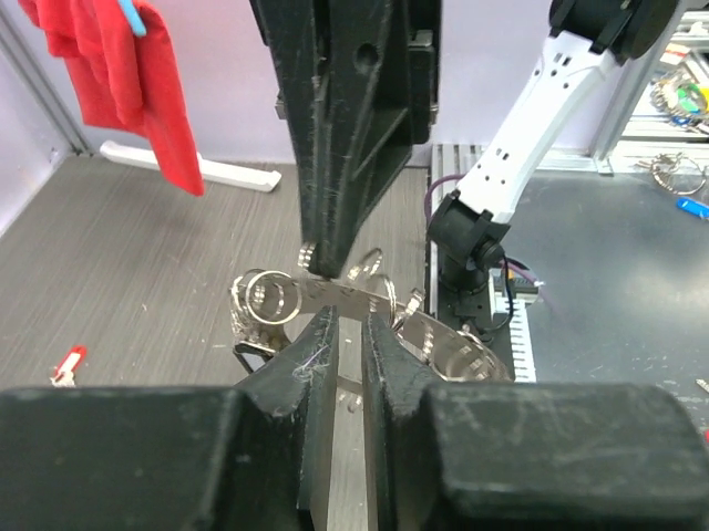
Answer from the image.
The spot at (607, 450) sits 3.2 cm from the camera.
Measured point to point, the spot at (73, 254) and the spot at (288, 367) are 73.4 cm apart.
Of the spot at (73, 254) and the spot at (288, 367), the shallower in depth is the spot at (288, 367).
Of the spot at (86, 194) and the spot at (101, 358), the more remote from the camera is the spot at (86, 194).
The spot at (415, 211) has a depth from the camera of 71.0 cm.
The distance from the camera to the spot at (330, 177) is 15.9 cm.
